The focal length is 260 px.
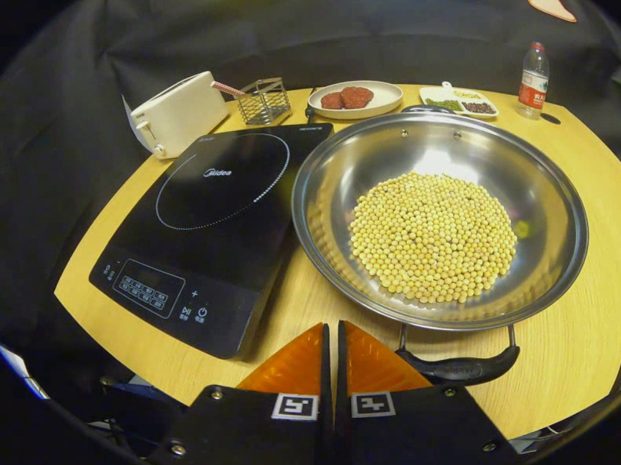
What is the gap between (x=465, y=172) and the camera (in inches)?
10.30

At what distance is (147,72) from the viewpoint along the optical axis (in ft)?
1.810

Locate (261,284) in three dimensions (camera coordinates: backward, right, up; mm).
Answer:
(-205, -42, -50)

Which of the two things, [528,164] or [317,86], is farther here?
[317,86]

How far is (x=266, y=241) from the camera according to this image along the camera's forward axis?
0.234 metres

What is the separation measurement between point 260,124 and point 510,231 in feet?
1.579

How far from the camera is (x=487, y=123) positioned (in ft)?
0.752

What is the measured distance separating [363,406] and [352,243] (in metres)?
0.191

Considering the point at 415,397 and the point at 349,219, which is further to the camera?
the point at 349,219

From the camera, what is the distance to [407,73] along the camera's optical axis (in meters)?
0.500

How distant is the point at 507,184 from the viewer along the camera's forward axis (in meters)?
0.226

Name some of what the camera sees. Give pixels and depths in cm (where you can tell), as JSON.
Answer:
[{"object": "small wire basket", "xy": [264, 100]}, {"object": "wooden table", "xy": [617, 248]}, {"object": "plastic bottle", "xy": [533, 81]}, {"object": "white toaster", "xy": [177, 114], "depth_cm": 43.3}, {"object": "induction cooktop", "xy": [209, 232], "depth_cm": 25.5}, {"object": "pot", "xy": [440, 216], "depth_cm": 23.9}]

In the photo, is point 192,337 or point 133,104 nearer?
point 192,337

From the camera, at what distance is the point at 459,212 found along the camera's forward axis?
9.25 inches

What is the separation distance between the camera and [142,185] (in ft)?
1.576

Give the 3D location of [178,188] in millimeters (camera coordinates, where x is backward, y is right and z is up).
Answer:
(-325, -193, 70)

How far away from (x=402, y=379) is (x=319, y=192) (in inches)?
8.11

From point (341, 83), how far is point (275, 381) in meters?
0.653
